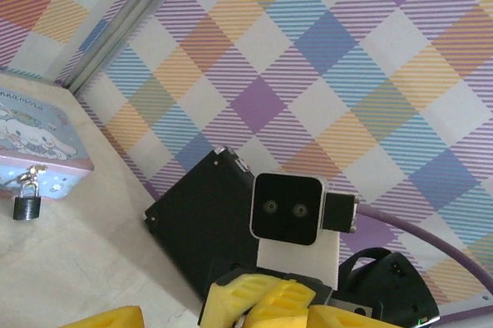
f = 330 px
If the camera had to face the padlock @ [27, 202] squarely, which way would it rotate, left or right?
left

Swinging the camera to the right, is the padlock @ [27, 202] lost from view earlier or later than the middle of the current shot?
earlier

